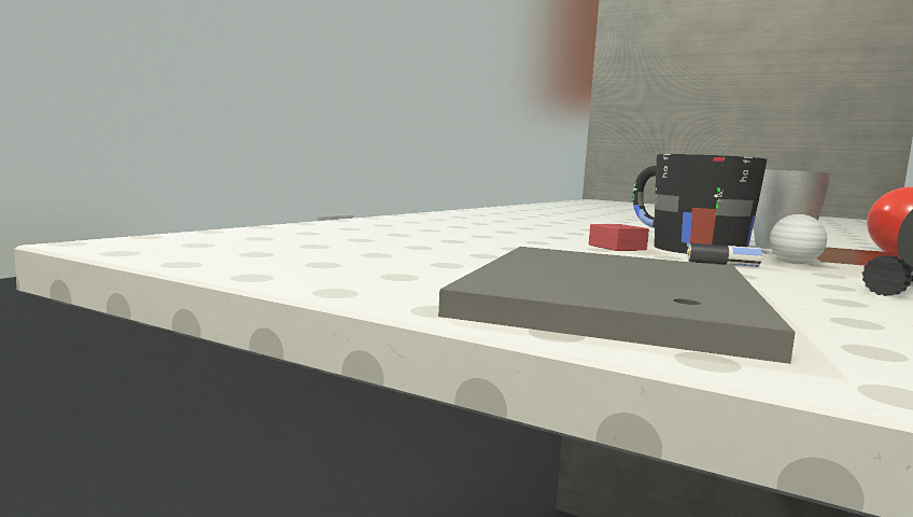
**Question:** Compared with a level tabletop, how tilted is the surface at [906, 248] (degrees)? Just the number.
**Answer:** 90

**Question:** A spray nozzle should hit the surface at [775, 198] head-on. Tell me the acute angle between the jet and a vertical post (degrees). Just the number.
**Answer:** 84

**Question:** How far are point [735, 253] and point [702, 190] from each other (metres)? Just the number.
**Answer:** 0.068

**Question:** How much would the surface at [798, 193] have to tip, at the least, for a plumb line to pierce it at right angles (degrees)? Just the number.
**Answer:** 85

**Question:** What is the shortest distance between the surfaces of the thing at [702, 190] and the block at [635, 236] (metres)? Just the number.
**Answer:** 0.018

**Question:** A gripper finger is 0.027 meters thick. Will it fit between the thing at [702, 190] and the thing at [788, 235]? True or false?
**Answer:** False.

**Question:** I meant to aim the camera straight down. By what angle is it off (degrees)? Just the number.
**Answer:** 81

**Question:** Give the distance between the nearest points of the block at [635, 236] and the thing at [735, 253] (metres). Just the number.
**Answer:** 0.049

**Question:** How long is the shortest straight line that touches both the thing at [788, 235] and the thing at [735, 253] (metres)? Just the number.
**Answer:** 0.029

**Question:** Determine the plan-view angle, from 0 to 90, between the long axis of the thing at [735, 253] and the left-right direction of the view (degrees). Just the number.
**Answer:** 13

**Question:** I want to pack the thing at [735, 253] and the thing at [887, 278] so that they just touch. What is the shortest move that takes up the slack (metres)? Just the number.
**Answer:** 0.079

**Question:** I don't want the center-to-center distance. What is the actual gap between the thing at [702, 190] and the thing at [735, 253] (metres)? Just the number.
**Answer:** 0.036

